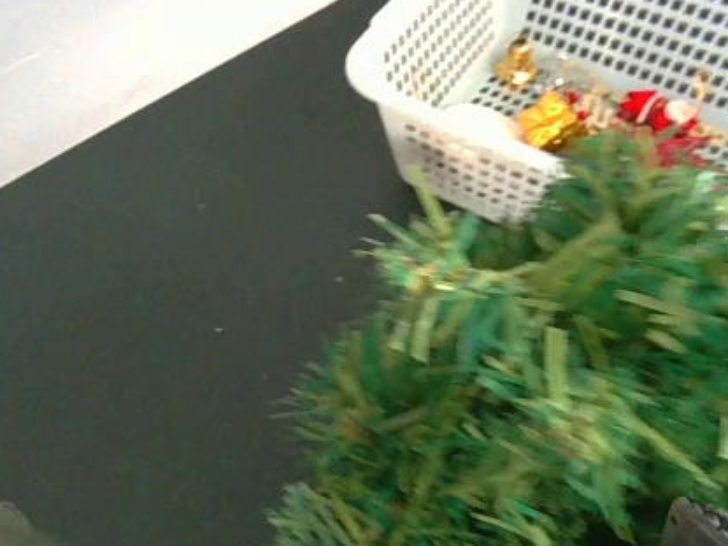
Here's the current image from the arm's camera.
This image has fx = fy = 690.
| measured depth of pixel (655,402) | 4.7 in |
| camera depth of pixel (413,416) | 5.4 in |
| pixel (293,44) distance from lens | 23.9 in |
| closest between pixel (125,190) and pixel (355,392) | pixel (355,392) |
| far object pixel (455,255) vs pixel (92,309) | pixel (92,309) |
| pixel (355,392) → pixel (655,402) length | 2.3 in |
